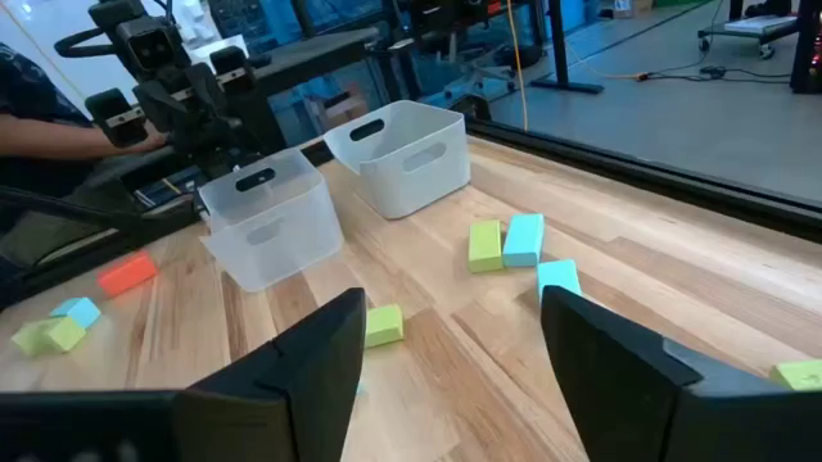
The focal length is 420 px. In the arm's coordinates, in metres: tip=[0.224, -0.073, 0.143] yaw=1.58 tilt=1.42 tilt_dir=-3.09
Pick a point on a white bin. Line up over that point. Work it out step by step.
White bin: at (418, 177)
Where the gripper would land: below the picture
Error right in the picture ≈ -0.043 m
Error up in the picture ≈ 0.363 m
Picture right, in the arm's axes = (cos(yaw), sin(yaw)) = (cos(1.58), sin(1.58)) = (-0.009, 1.000)
Picture up, in the arm's axes = (-sin(yaw), cos(yaw)) = (-1.000, -0.009)
Move = error right × picture right + error up × picture up = -0.043 × (-0.009, 1.000) + 0.363 × (-1.000, -0.009) = (-0.363, -0.046) m
Goal = tip + move = (0.224, -0.073) + (-0.363, -0.046) = (-0.139, -0.119) m
Distance to move = √((-0.363)² + (-0.046)²) = 0.366 m
Lined up before moving (within 0.02 m)? 0.366 ≥ 0.02, so no
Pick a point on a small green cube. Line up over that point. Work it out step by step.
Small green cube: at (383, 321)
Where the gripper would land: below the picture
Error right in the picture ≈ -0.081 m
Error up in the picture ≈ 0.170 m
Picture right, in the arm's axes = (cos(yaw), sin(yaw)) = (cos(1.58), sin(1.58)) = (-0.009, 1.000)
Picture up, in the arm's axes = (-sin(yaw), cos(yaw)) = (-1.000, -0.009)
Move = error right × picture right + error up × picture up = -0.081 × (-0.009, 1.000) + 0.170 × (-1.000, -0.009) = (-0.169, -0.083) m
Goal = tip + move = (0.224, -0.073) + (-0.169, -0.083) = (0.055, -0.156) m
Distance to move = √((-0.169)² + (-0.083)²) = 0.188 m
Lined up before moving (within 0.02 m)? 0.188 ≥ 0.02, so no
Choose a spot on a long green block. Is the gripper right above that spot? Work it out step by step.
Long green block: at (486, 230)
Where the gripper would land: below the picture
Error right in the picture ≈ 0.016 m
Error up in the picture ≈ 0.264 m
Picture right, in the arm's axes = (cos(yaw), sin(yaw)) = (cos(1.58), sin(1.58)) = (-0.009, 1.000)
Picture up, in the arm's axes = (-sin(yaw), cos(yaw)) = (-1.000, -0.009)
Move = error right × picture right + error up × picture up = 0.016 × (-0.009, 1.000) + 0.264 × (-1.000, -0.009) = (-0.264, 0.014) m
Goal = tip + move = (0.224, -0.073) + (-0.264, 0.014) = (-0.040, -0.059) m
Distance to move = √((-0.264)² + 0.014²) = 0.264 m
Lined up (within 0.02 m)? 0.264 ≥ 0.02, so no
